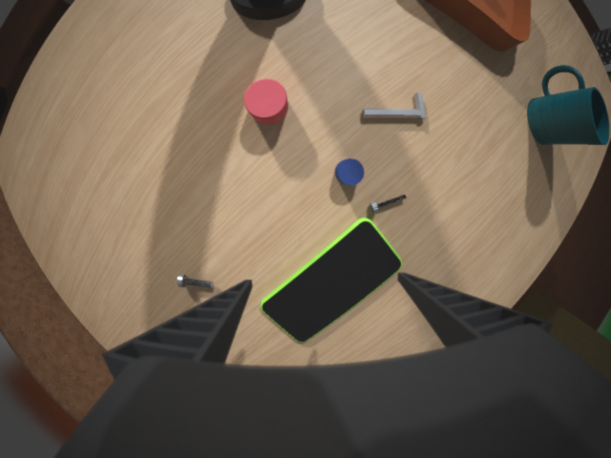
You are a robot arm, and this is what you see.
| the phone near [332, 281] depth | 26 cm |
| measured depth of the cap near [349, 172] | 22 cm |
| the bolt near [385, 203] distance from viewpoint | 24 cm |
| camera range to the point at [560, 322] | 96 cm |
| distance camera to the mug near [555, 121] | 18 cm |
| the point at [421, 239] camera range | 26 cm |
